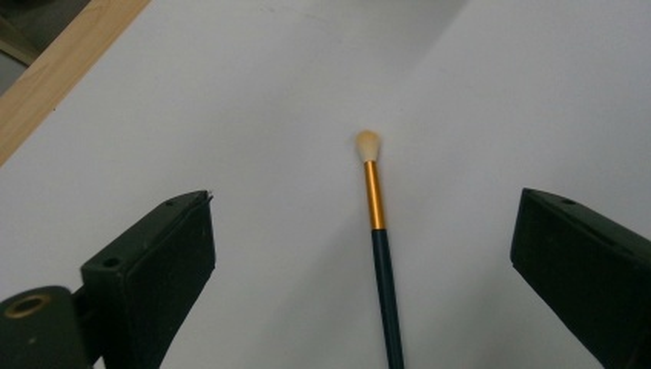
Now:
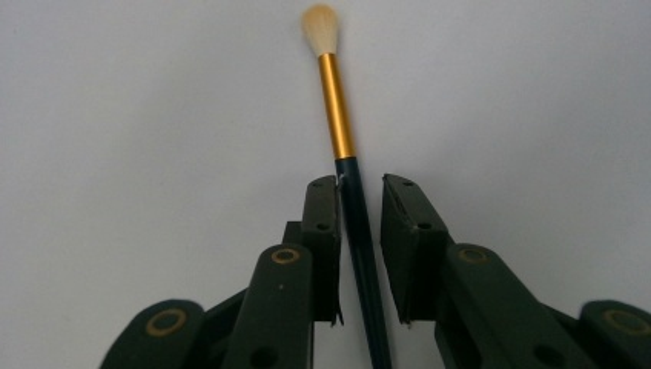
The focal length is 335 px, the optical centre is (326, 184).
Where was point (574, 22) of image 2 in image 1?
[512, 154]
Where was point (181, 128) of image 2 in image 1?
[251, 206]
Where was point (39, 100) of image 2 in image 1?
[154, 182]
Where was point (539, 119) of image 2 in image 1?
[494, 213]
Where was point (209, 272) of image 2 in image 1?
[258, 312]
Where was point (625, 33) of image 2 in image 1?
[543, 162]
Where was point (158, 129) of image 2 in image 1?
[235, 206]
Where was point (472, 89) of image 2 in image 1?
[449, 191]
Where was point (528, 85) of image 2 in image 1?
[486, 190]
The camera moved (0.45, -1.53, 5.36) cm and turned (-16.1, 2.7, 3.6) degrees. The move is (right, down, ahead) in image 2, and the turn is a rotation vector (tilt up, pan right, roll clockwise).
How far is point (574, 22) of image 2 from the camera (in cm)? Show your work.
Match in image 1: (512, 154)
Lens distortion: small
With the camera's turn undone = (512, 154) rotated by (16.1, -2.7, -3.6) degrees = (499, 44)
Disparity in x = 499 − 574 = -75 px
Pixels from centre = 499 − 326 = 173 px
Depth = (focal length × move right − pixels from centre × move ahead) / disparity = (335 × 0.45 − 173 × 5.36) / (-75) = (150.75 − 927.28) / (-75) = -776.53 / (-75) = 10.4 cm
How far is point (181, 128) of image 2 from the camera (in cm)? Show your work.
Match in image 1: (251, 206)
Lens distortion: small
With the camera's turn undone = (251, 206) rotated by (16.1, -2.7, -3.6) degrees = (231, 116)
Disparity in x = 231 − 181 = 50 px
Pixels from centre = 231 − 326 = -95 px
Depth = (focal length × move right − pixels from centre × move ahead) / disparity = (335 × 0.45 − (-95) × 5.36) / 50 = (150.75 − (-509.2)) / 50 = 659.95 / 50 = 13.2 cm
